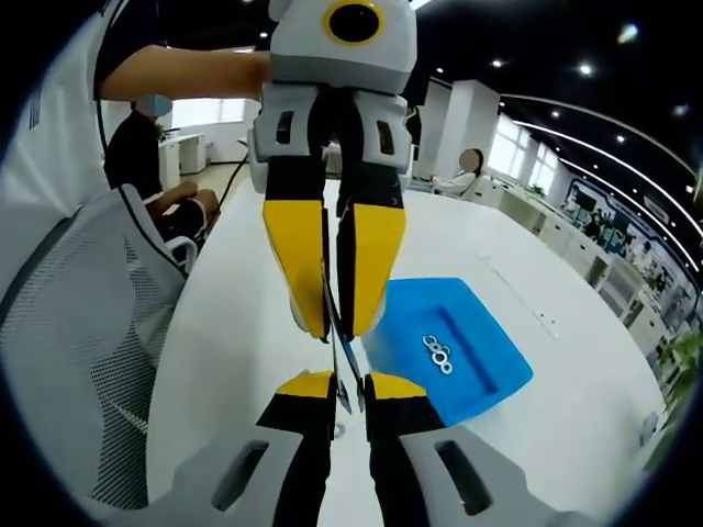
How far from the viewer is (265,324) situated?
24.0cm

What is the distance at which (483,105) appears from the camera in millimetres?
2868

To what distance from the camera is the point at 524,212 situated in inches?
92.58

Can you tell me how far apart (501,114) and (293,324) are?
5690mm

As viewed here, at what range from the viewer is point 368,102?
0.104 meters

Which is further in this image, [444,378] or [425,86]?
[425,86]

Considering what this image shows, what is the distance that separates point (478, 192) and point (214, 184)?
12.682 feet

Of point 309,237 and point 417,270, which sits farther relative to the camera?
point 417,270

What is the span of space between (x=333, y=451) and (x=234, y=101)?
475.1 cm

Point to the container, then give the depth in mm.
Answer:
(500,378), 205 mm

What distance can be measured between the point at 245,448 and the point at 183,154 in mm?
4334

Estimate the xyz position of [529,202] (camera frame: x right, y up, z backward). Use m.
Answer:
(2.246, 0.849, -2.254)

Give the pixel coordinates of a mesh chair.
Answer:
[88, 361]

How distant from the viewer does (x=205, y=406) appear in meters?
0.145

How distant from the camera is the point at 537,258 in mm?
589

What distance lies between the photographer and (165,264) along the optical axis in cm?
23.9

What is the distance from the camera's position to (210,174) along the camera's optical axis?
3.072 metres

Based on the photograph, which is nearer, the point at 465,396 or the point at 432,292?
the point at 465,396

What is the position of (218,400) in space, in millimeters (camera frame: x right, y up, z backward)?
(-120, -116, -155)
